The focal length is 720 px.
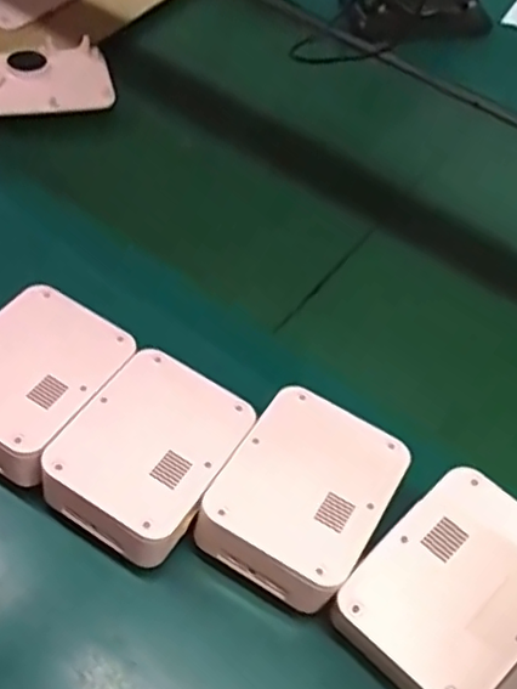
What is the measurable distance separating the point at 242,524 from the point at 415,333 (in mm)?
465

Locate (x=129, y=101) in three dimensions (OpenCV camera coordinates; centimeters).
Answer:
(-12.8, -23.1, 73.3)

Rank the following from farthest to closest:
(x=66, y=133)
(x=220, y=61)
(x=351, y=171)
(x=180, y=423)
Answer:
(x=220, y=61), (x=351, y=171), (x=66, y=133), (x=180, y=423)

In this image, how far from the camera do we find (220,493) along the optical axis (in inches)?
17.42

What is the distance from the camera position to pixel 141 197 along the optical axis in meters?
0.743

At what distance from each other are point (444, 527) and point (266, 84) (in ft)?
2.257

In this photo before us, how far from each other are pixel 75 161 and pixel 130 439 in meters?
0.359

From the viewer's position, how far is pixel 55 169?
0.702 meters

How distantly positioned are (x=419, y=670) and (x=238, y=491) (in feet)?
0.479

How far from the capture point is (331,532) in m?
0.441

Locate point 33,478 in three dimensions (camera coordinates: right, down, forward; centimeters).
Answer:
(-15.0, 8.8, 46.0)

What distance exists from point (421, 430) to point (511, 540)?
1.370ft

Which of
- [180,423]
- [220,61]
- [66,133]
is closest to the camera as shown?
[180,423]

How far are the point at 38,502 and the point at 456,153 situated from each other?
56.5cm

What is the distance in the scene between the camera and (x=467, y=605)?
1.416ft

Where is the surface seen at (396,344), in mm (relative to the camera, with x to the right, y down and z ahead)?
(148, 5, 843)

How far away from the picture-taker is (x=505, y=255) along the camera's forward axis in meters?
0.851

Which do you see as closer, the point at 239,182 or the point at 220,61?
the point at 239,182

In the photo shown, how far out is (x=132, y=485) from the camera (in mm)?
437

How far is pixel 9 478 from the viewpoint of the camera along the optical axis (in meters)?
0.464

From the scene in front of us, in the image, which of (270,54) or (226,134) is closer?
(226,134)

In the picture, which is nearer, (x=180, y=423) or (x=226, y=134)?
(x=180, y=423)

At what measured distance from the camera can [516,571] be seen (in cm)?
44.2
